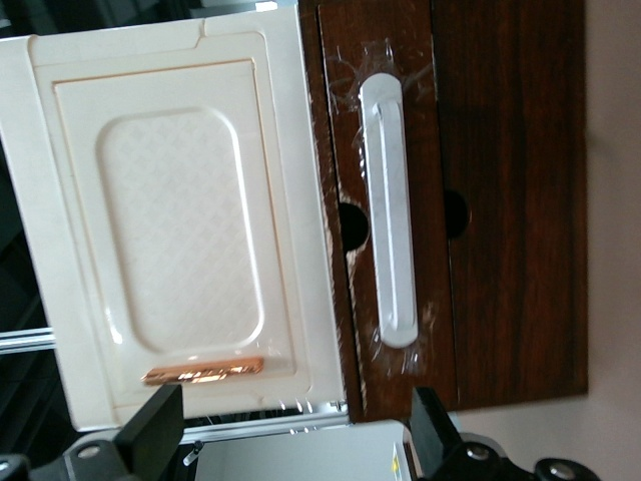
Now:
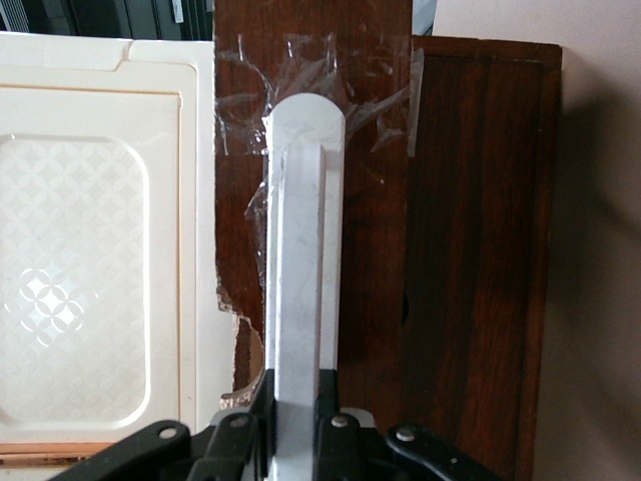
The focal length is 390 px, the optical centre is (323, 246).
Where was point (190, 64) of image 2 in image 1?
[258, 31]
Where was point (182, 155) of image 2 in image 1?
[262, 112]
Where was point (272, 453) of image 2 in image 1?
moved
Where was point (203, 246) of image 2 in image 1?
[291, 187]
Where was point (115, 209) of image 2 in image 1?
[213, 167]
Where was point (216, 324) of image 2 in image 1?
[310, 250]
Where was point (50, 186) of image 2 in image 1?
[156, 156]
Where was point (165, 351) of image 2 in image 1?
[271, 279]
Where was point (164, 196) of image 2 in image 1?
[252, 150]
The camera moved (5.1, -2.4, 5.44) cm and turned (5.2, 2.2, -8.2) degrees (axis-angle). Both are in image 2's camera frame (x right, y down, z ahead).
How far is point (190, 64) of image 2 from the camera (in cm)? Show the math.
Match in image 1: (258, 31)
Lens distortion: small
Without the rotation = (258, 31) rotated by (-5.2, -2.2, 8.2) degrees = (274, 66)
Shift in x = 274 - 190 = 84 px
Pixels from centre = 274 - 323 = -49 px
Depth = (focal length × move right - pixels from centre × move ahead) / shift = (390 × 5.1 - (-49) × 5.44) / 84 = (1989 - (-266.56)) / 84 = 2255.56 / 84 = 26.9 cm
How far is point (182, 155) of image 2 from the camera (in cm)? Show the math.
Match in image 1: (262, 112)
Lens distortion: small
Without the rotation = (262, 112) rotated by (-5.2, -2.2, 8.2) degrees = (265, 142)
Shift in x = 265 - 182 = 83 px
Pixels from centre = 265 - 323 = -58 px
Depth = (focal length × move right - pixels from centre × move ahead) / shift = (390 × 5.1 - (-58) × 5.44) / 83 = (1989 - (-315.52)) / 83 = 2304.52 / 83 = 27.8 cm
